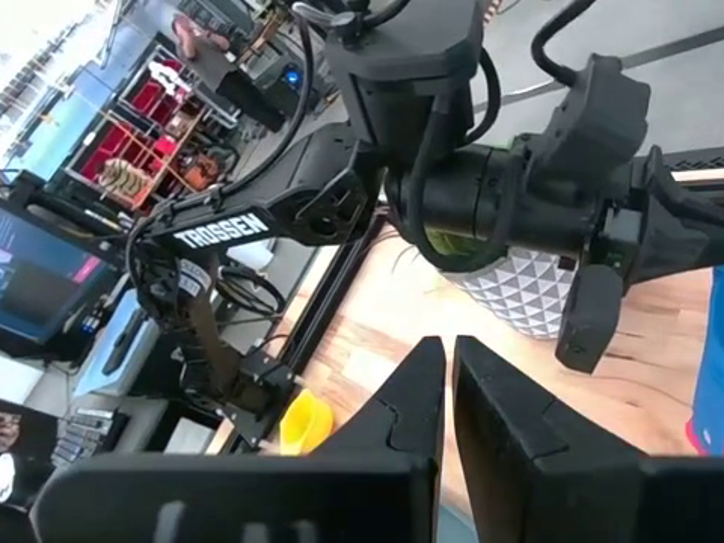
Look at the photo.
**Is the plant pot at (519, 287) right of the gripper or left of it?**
Right.

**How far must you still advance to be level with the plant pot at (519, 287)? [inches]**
Around 11.3 inches to go.

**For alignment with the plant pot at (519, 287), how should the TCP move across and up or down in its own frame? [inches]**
You'd move 3.4 inches to the right and 3.8 inches down.

